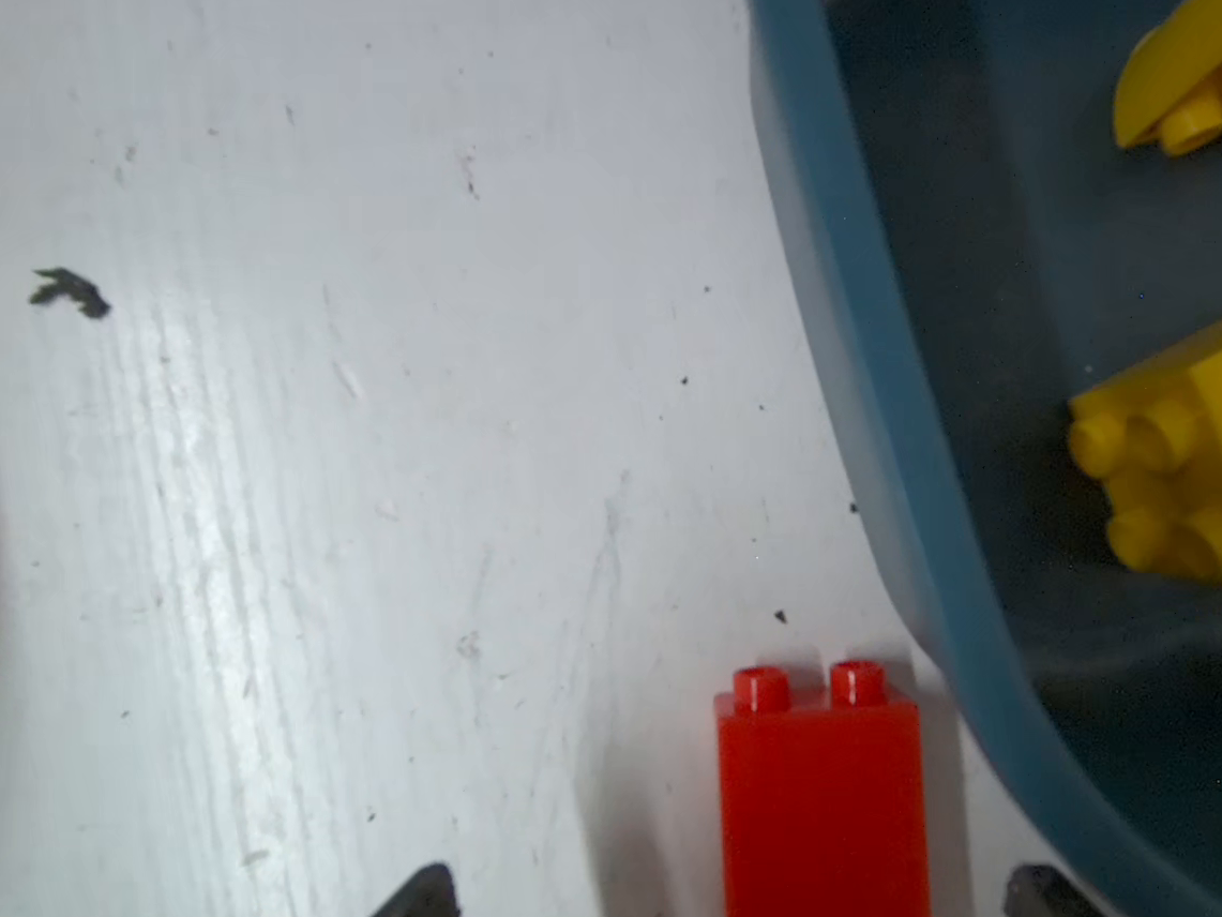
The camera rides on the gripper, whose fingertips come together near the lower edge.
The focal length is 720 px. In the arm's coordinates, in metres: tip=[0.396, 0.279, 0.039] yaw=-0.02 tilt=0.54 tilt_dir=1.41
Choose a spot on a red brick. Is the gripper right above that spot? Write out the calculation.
Red brick: pixel (825, 830)
Where the gripper would land: (709, 841)
Offset right in the picture ≈ 0.019 m
Offset up in the picture ≈ 0.001 m
Picture right, in the arm's axes = (cos(yaw), sin(yaw)) = (cos(-0.02), sin(-0.02)) = (1.000, -0.020)
Picture up, in the arm's axes = (-sin(yaw), cos(yaw)) = (0.020, 1.000)
Move = offset right × picture right + offset up × picture up = 0.019 × (1.000, -0.020) + 0.001 × (0.020, 1.000) = (0.019, 0.001) m
Target = tip + move = (0.396, 0.279) + (0.019, 0.001) = (0.415, 0.280) m
Length of the move = √(0.019² + 0.001²) = 0.019 m
Lined up (within 0.02 m)? 0.019 < 0.02, so yes
